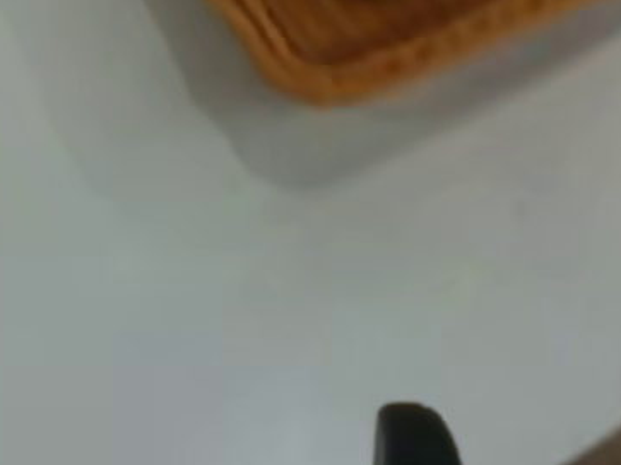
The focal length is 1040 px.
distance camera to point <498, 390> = 464 mm.
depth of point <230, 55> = 505 mm.
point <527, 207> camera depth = 493 mm.
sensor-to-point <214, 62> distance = 503 mm.
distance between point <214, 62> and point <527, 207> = 162 mm.
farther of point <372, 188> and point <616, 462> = Point <616, 462>.
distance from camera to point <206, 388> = 450 mm.
